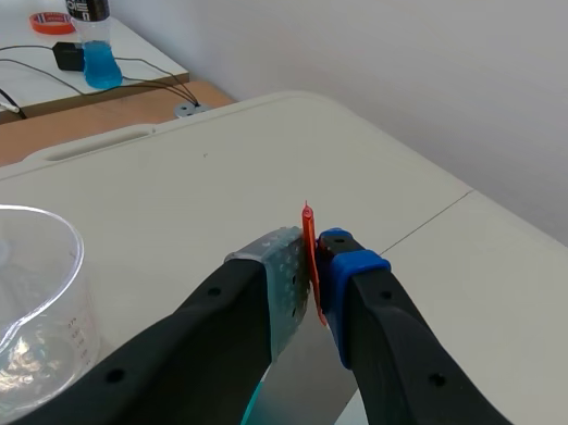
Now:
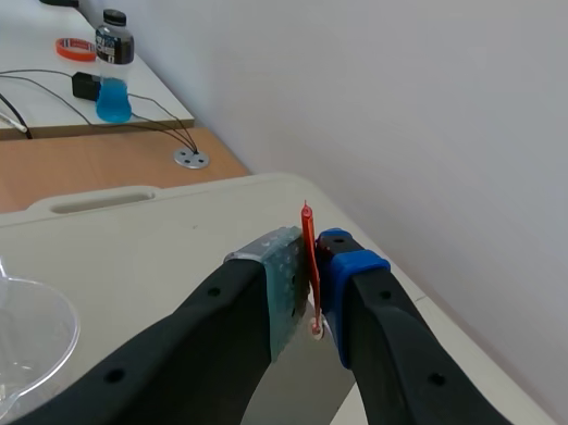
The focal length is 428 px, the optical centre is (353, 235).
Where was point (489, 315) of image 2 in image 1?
[542, 207]
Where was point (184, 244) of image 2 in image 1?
[196, 173]
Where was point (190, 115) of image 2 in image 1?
[184, 69]
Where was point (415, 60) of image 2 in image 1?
out of view
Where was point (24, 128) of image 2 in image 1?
[16, 108]
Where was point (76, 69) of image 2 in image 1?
[55, 40]
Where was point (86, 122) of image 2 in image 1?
[78, 93]
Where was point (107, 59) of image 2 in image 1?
[81, 17]
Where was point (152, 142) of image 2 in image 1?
[150, 102]
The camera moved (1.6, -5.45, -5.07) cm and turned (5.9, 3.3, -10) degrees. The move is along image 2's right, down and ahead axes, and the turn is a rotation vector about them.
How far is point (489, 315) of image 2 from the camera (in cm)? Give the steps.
Match in image 1: (542, 207)
Lens distortion: small
Corrected for the turn = (542, 207) rotated by (-5.9, -3.3, 10) degrees = (512, 281)
Parallax in y = 281 - 315 = -34 px
Pixels from centre = 281 - 235 = 46 px
Depth = (focal length · move down - pixels from centre · move ahead) / parallax = (428 · (-5.45) - 46 · (-5.07)) / (-34) = (-2332.6 - (-233.22)) / (-34) = -2099.38 / (-34) = 61.7 cm
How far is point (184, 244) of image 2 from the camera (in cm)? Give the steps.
Match in image 1: (196, 173)
Lens distortion: small
Corrected for the turn = (196, 173) rotated by (-5.9, -3.3, 10) degrees = (179, 188)
Parallax in y = 188 - 244 = -56 px
Pixels from centre = 188 - 235 = -47 px
Depth = (focal length · move down - pixels from centre · move ahead) / parallax = (428 · (-5.45) - (-47) · (-5.07)) / (-56) = (-2332.6 - 238.29) / (-56) = -2570.89 / (-56) = 45.9 cm
